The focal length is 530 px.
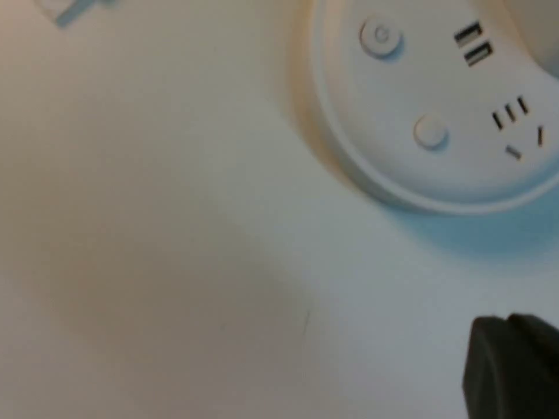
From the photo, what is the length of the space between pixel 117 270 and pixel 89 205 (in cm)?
3.0

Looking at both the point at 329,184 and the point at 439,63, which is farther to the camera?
the point at 329,184

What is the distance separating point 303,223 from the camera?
0.771ft

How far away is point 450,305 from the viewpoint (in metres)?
0.240

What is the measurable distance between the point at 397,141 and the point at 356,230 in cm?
4.7

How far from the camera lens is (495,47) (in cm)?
21.6

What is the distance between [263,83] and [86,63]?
0.075m

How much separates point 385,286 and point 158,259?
10.1 cm

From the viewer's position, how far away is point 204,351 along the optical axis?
0.751 feet

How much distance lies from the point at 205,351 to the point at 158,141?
3.64 inches

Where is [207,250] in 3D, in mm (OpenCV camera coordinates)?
(-31, 18, 230)

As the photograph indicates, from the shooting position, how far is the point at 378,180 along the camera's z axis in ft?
0.702

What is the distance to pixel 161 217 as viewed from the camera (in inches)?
9.00

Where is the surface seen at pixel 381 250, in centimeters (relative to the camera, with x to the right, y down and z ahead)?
(4.6, 1.9, 23.8)

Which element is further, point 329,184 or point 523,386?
point 329,184

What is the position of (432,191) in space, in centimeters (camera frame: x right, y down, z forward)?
(6.2, -0.7, 21.3)

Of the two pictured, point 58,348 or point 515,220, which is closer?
point 58,348

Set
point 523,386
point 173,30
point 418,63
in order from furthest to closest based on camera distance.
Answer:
point 173,30 > point 418,63 > point 523,386

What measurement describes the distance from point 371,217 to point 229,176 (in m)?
0.067

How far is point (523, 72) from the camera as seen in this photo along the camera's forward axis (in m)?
0.216

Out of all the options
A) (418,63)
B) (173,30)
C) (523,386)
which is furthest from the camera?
(173,30)

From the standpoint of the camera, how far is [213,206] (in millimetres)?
231

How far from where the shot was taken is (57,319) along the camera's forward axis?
8.79 inches
